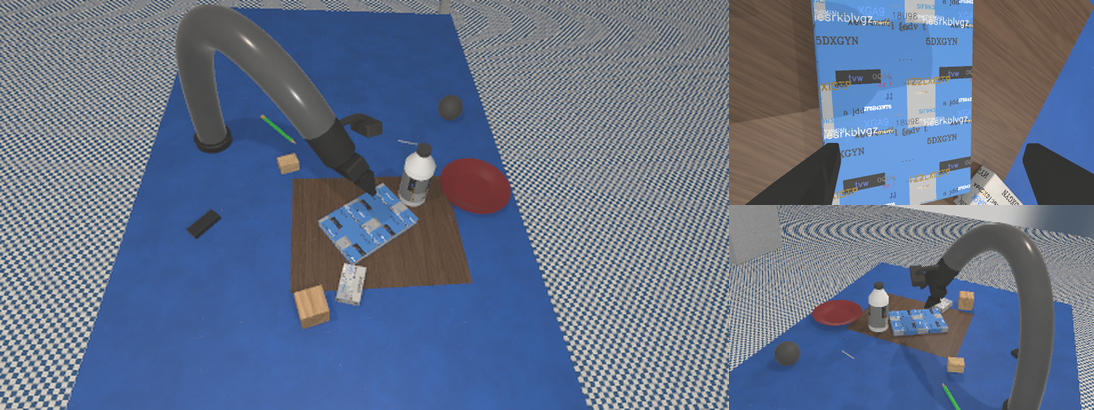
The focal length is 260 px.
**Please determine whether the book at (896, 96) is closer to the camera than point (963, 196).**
yep

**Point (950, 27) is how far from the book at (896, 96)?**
approx 2.9 in

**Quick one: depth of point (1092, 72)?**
I'd estimate 12.2 in.

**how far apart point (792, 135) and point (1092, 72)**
Roughly 13.1 in in a straight line.

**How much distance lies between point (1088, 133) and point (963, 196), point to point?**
Somewhere around 7.6 in.

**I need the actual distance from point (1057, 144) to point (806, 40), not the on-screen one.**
That's roughly 11.5 in.

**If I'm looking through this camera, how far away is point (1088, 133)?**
Close to 12.7 in.

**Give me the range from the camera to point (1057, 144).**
It's roughly 12.0 in from the lens.

